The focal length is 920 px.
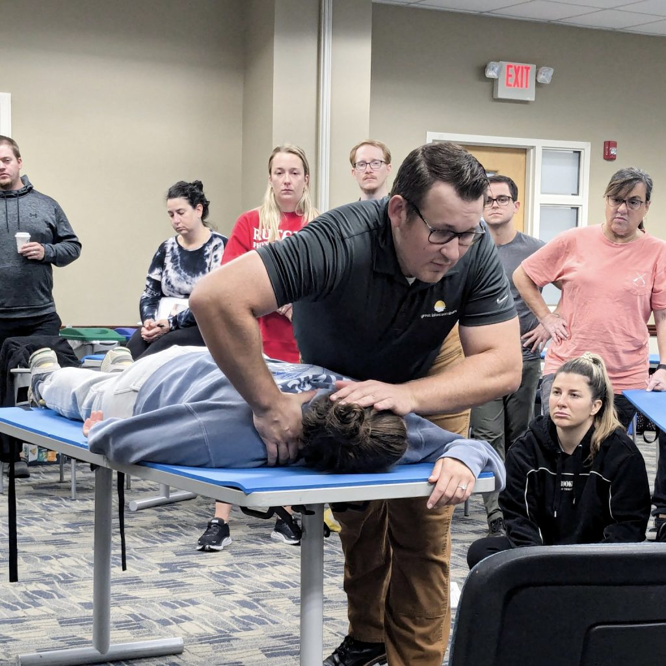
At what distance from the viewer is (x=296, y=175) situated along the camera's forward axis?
10.5 feet

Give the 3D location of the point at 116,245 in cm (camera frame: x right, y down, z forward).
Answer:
(-141, -57, 598)

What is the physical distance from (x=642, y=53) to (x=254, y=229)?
17.7ft

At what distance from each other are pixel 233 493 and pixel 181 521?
2535 millimetres

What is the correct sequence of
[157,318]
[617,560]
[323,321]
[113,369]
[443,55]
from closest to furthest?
[617,560] → [323,321] → [113,369] → [157,318] → [443,55]

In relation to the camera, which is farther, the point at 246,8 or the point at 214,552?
the point at 246,8

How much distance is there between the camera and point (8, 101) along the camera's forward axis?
5.60 meters

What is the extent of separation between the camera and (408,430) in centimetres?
162

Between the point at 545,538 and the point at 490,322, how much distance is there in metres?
0.91

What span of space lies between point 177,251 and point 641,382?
1.99 meters

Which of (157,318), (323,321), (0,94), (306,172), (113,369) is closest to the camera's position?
(323,321)

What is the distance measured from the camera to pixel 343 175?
19.5 ft

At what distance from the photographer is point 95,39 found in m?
5.82

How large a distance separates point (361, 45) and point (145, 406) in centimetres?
461

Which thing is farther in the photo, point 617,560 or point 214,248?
point 214,248

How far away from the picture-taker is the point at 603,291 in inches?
125

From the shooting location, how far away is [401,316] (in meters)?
1.70

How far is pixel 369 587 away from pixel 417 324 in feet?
2.31

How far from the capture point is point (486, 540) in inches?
97.8

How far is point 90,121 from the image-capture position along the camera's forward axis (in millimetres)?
5852

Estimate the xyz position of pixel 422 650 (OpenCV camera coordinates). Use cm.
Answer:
(18, 66, 190)

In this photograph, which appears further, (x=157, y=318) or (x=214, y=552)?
(x=157, y=318)

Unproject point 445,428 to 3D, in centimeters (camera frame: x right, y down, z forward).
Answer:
(25, 21, 205)
